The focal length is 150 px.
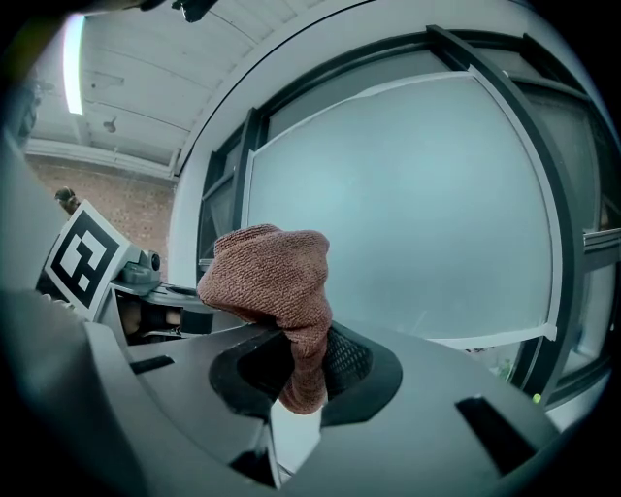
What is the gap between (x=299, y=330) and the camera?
0.072 meters

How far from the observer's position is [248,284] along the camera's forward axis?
68 mm

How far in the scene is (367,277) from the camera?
538 mm

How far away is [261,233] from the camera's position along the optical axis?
0.082 m

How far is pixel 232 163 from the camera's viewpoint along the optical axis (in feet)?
4.822

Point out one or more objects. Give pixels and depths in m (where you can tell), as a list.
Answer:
- glass (408,215)
- cloth (274,292): 0.070 m

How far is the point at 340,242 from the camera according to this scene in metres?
0.616

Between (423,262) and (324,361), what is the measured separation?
509 mm

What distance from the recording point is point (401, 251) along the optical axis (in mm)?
474

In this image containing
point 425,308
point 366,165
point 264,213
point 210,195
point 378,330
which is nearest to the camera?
point 425,308

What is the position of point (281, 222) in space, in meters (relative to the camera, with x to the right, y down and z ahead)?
(-0.163, -0.133, 0.828)

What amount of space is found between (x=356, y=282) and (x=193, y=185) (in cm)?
209.4

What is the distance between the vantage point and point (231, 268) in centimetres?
7.0

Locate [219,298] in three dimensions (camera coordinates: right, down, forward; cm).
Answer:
(-4.8, 2.8, 6.8)

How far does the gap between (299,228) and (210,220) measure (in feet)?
4.329

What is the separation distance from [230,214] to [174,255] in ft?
3.574

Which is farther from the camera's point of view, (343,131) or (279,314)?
(343,131)

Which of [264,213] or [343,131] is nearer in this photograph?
[343,131]
